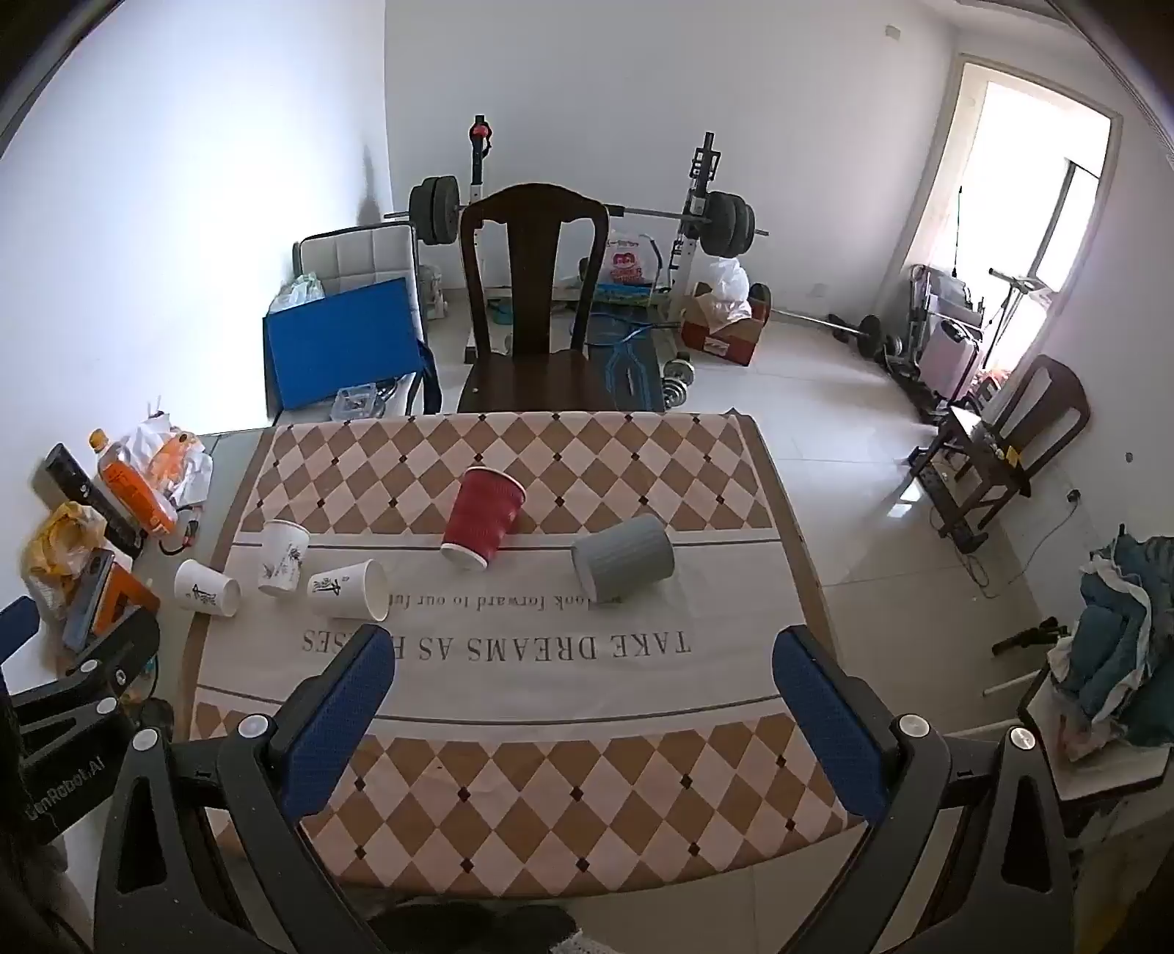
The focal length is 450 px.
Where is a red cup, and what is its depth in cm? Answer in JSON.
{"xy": [486, 508], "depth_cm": 54.8}
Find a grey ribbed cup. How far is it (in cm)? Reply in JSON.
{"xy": [625, 558], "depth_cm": 50.8}
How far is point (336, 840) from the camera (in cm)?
33.7
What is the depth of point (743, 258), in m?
2.215
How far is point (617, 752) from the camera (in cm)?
44.3
